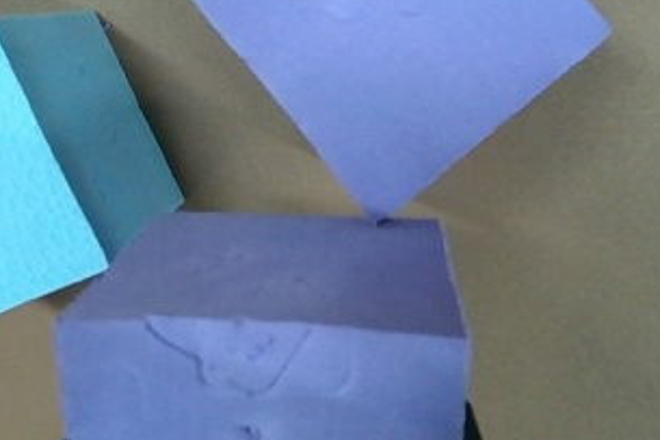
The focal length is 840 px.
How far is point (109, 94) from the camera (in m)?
0.221
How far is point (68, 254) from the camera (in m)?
0.183
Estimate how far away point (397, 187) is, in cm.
17.2
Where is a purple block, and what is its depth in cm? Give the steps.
Position in the image: (265, 369)
Edges: (70, 437), (462, 437)
Size in the image = 462 - 70 = 392 px
Actual size ≈ 5.8 cm
Distance = focal length × actual size / size in the image = 840 × 5.8 / 392 = 12.4 cm
